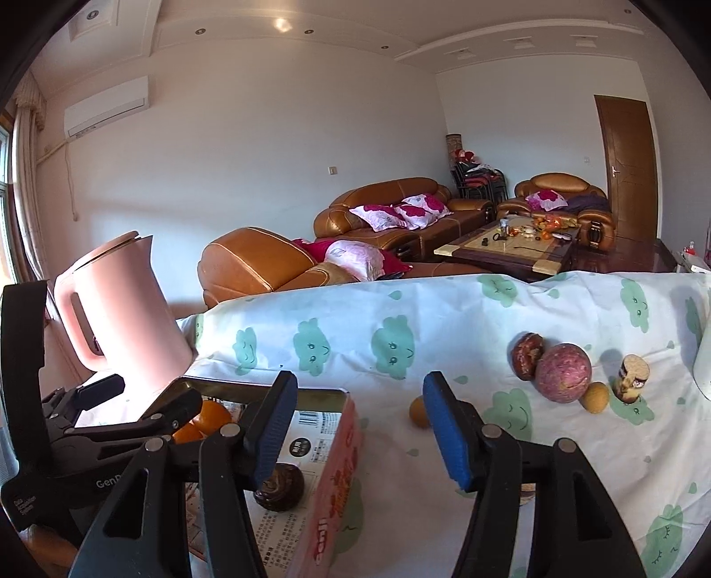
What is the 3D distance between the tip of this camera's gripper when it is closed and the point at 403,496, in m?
0.09

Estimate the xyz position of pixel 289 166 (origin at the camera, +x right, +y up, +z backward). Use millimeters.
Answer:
(-662, 1336, -2310)

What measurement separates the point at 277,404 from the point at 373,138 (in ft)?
11.32

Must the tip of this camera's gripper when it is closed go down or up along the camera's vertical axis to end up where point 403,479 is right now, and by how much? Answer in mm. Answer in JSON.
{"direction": "down", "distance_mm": 81}

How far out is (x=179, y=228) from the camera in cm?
181.0

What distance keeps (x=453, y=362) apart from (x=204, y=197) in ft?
7.67

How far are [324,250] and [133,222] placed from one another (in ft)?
5.34

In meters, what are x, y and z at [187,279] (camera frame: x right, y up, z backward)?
(-1.430, 0.222, -1.957)

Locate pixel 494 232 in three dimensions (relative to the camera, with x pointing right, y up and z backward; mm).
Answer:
(962, 519, -1723)

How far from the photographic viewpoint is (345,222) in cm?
240.3

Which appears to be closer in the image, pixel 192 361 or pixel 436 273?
pixel 192 361

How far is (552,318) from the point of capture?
0.695 ft

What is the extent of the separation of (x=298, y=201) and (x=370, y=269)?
156.6 centimetres

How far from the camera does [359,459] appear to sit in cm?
18.0

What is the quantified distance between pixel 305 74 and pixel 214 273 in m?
2.39

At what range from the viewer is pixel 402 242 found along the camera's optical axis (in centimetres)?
209.3

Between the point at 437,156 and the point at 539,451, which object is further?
the point at 437,156

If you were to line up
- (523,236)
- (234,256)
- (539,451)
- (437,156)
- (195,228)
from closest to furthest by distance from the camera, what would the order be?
(539,451) < (234,256) < (523,236) < (195,228) < (437,156)

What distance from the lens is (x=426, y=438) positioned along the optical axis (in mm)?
184

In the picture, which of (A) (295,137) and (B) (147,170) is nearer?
(B) (147,170)

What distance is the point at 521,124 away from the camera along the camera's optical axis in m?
2.82

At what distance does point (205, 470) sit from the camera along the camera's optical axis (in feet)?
0.18

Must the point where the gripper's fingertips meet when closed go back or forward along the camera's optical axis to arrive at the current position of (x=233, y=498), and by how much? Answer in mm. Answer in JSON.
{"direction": "back", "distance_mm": 82}

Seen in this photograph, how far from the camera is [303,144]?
2.33m

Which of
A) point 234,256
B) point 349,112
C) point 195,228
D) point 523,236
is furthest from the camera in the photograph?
point 349,112

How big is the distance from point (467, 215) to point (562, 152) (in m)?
2.03

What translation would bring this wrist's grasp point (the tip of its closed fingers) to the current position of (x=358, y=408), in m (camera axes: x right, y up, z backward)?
(-0.001, -0.053, -0.098)
